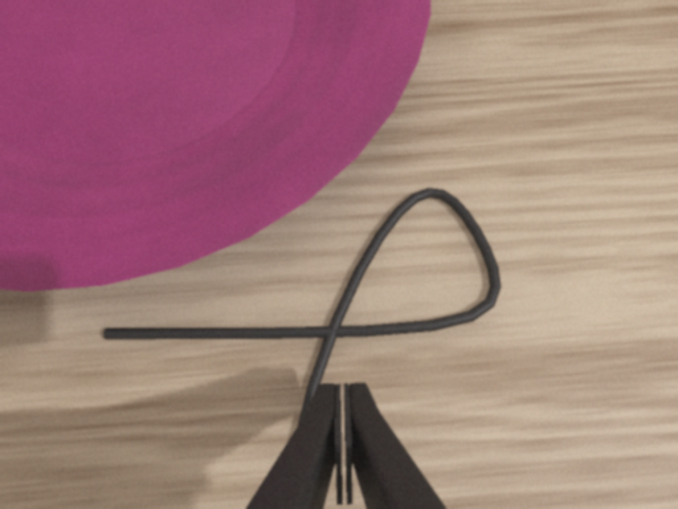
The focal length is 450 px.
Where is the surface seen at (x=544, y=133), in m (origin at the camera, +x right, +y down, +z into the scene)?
(0.080, -0.047, 0.175)

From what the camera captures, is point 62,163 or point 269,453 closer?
point 269,453

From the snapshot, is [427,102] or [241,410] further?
[427,102]

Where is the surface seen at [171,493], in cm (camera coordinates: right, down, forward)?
(-5.0, 7.1, 13.4)

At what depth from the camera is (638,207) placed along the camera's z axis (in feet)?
0.542

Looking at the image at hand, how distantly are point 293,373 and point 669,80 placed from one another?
0.619ft

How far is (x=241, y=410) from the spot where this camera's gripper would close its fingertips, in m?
0.041

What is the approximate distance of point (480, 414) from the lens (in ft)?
0.466

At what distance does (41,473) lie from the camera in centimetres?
13.5

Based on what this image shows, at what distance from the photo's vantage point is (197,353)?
0.147 meters

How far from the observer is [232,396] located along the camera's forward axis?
14.3cm

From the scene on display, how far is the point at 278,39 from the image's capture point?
18.3 centimetres

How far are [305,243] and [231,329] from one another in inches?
1.53

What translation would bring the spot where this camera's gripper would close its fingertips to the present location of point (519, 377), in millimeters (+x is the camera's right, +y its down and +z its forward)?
(58, 0, 29)

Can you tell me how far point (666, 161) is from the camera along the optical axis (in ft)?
0.562

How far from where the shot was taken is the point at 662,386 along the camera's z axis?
0.145 meters

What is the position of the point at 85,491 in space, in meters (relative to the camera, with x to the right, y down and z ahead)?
(-0.076, 0.070, 0.134)

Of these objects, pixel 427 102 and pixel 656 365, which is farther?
pixel 427 102

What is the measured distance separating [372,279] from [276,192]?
44mm

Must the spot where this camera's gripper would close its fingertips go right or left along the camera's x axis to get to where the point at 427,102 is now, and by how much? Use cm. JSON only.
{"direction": "right", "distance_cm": 3.4}

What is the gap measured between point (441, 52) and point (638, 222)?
0.100 m

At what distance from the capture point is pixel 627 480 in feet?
0.448

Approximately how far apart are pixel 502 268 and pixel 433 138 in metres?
0.056

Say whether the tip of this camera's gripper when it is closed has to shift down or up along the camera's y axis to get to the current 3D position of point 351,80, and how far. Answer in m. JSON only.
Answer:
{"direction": "up", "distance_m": 0.102}
